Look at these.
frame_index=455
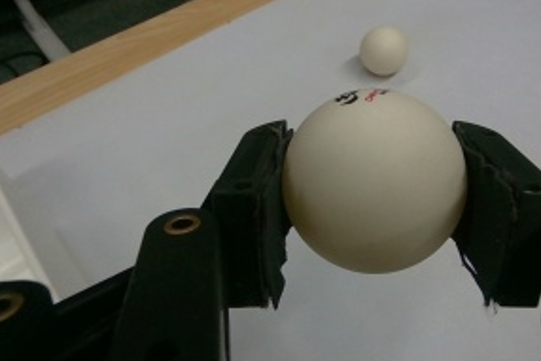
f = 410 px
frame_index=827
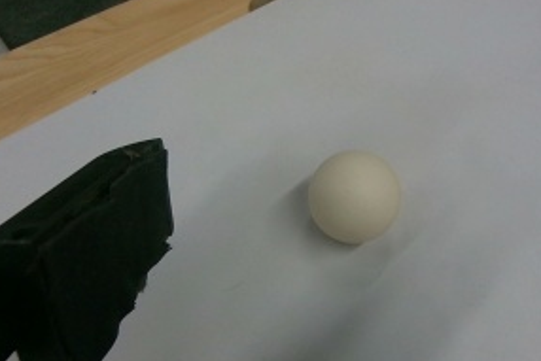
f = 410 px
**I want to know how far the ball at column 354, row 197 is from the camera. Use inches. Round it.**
The depth is 6 inches.

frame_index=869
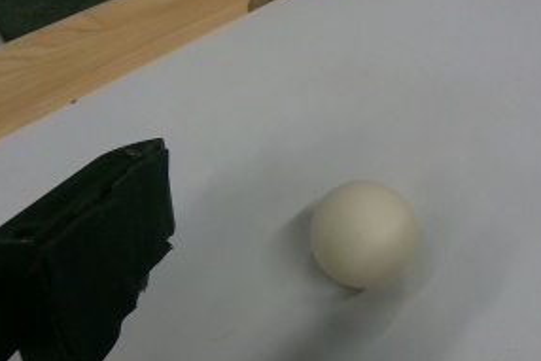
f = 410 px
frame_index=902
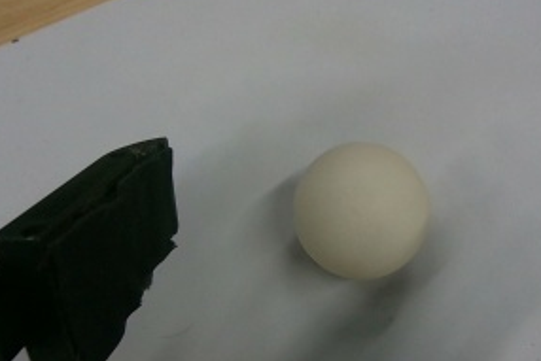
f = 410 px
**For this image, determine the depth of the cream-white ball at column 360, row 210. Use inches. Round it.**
That's 4 inches.

